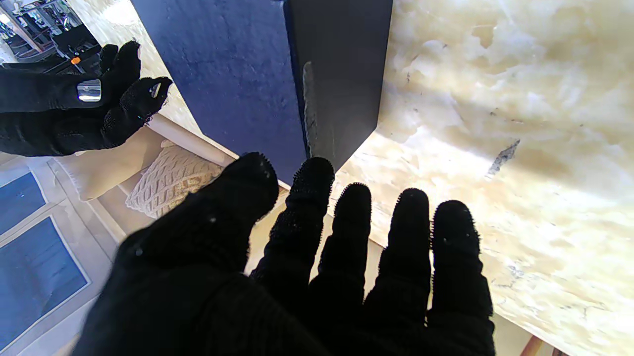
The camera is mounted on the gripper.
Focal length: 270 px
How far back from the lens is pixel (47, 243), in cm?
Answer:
46.4 cm or so.
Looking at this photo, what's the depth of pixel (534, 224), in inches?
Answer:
7.7 in from the camera.
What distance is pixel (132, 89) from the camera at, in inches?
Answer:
It's about 8.6 in away.
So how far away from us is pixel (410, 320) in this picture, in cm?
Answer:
Looks like 10.1 cm.
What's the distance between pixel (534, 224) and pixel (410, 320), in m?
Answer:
Estimated: 0.158 m.
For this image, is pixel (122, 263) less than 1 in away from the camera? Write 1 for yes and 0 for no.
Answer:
0
